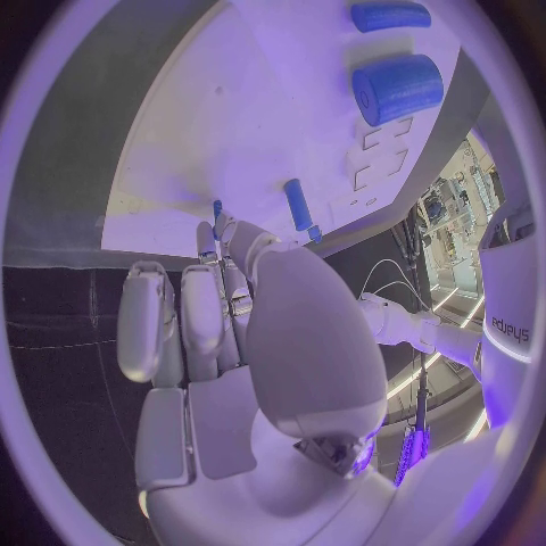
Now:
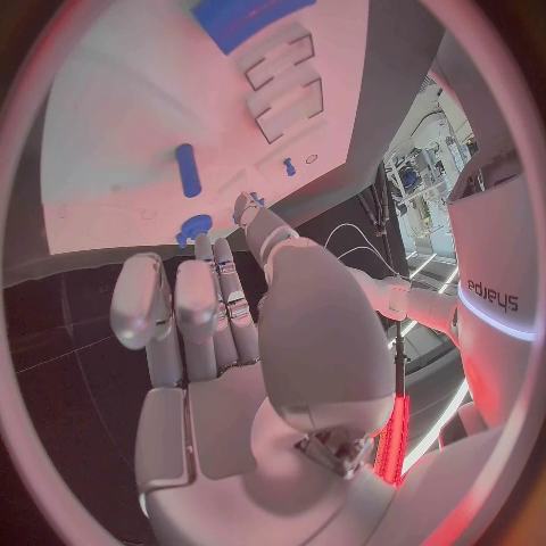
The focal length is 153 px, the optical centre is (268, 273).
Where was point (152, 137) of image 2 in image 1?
[268, 160]
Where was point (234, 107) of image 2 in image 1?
[339, 156]
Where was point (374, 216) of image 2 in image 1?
[405, 250]
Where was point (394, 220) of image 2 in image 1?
[421, 253]
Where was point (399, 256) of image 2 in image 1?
[426, 290]
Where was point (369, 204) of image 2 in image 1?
[400, 237]
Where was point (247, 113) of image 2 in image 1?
[344, 162]
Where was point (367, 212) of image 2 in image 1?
[399, 245]
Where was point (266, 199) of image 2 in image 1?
[324, 231]
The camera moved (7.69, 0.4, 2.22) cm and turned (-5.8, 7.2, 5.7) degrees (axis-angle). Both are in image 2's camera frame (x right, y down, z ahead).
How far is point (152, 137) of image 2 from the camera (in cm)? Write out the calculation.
In image 1: (268, 160)
Lens distortion: too large to triangulate
Estimated depth ≈ 8.9 cm
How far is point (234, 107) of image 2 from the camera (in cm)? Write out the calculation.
In image 1: (339, 156)
Lens distortion: too large to triangulate
Estimated depth ≈ 10.6 cm
